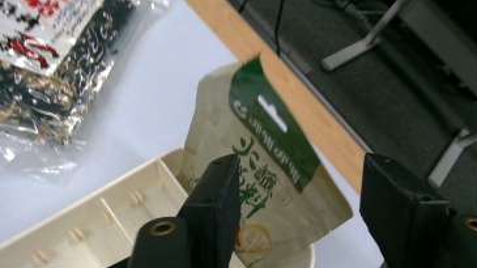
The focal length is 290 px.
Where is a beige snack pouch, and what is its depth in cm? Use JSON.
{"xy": [294, 207], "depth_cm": 18.0}
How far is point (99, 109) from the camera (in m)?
0.281
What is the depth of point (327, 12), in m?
1.643
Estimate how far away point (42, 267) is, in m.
0.212
